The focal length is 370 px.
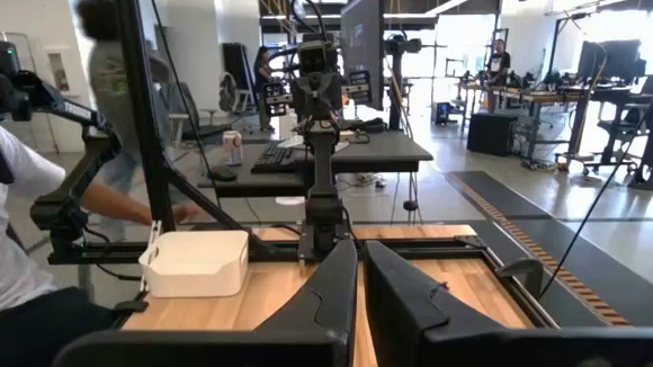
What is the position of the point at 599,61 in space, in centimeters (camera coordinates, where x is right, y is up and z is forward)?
(279.0, 124.7, 367.8)

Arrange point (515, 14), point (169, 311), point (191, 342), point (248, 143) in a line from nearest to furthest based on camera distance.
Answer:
point (191, 342) → point (169, 311) → point (248, 143) → point (515, 14)

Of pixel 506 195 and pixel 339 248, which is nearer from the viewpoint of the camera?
pixel 339 248

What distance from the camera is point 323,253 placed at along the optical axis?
831mm

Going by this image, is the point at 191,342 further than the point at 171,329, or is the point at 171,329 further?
the point at 171,329

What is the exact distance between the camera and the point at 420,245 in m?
0.872

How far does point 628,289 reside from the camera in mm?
2054

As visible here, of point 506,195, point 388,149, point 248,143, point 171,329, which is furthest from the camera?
point 506,195

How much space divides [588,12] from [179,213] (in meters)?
5.503

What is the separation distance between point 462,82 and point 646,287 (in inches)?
148.21

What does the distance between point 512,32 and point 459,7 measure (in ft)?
2.656

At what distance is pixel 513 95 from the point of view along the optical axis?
4.492 meters

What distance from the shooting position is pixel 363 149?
127.1 centimetres

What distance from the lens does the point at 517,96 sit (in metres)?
4.454

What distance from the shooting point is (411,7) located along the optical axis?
5.133m

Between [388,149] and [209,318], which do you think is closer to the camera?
[209,318]

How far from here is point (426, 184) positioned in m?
3.853

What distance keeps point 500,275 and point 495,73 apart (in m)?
4.979

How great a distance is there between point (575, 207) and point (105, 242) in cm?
363.5

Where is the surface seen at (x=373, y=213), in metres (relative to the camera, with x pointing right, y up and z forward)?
(0.403, -0.258, 3.128)

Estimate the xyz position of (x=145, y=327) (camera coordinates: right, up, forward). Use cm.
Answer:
(-31.7, -25.2, 62.8)

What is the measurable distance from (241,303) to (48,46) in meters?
5.439

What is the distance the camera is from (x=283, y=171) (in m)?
1.272
